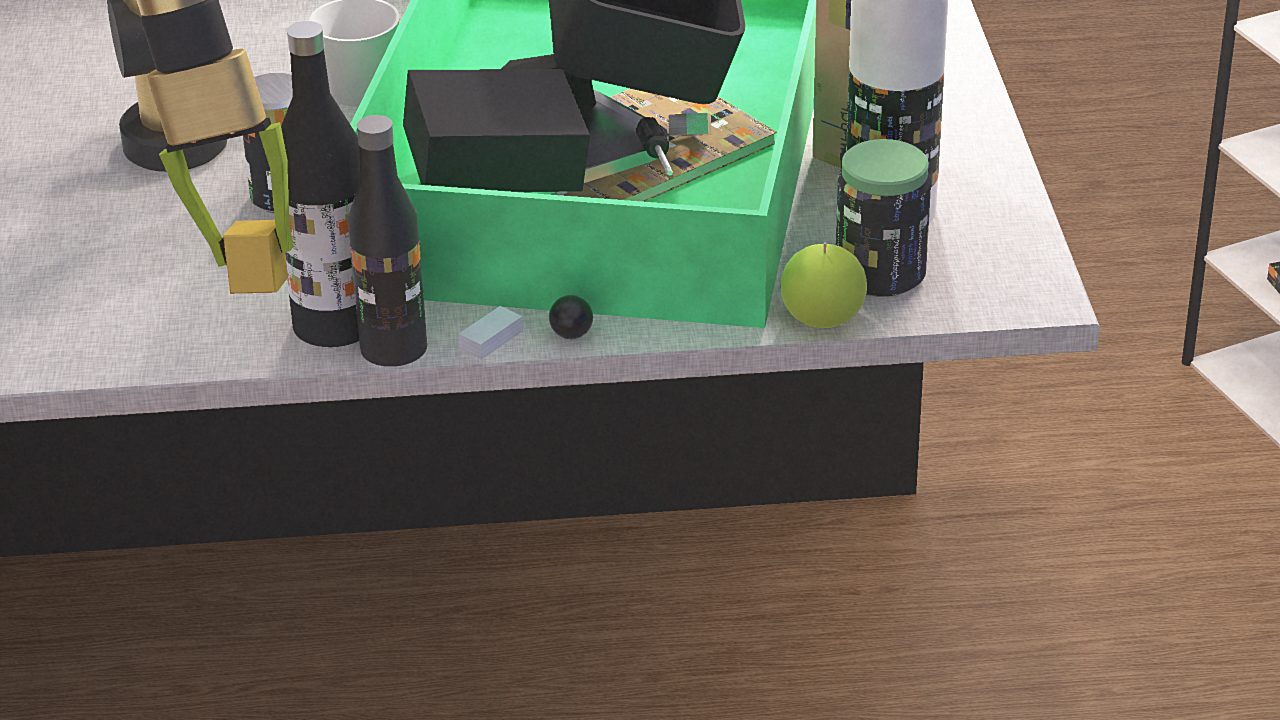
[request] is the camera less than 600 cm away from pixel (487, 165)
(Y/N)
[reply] Y
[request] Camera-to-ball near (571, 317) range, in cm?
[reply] That's 237 cm.
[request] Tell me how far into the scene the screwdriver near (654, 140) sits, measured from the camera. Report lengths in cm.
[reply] It's 248 cm away.
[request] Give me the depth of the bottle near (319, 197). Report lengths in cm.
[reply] Roughly 230 cm from the viewpoint.
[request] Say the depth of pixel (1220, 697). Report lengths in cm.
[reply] Its depth is about 322 cm.
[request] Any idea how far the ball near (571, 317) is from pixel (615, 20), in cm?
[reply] About 30 cm apart.
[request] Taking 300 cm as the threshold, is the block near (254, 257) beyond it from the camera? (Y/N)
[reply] N
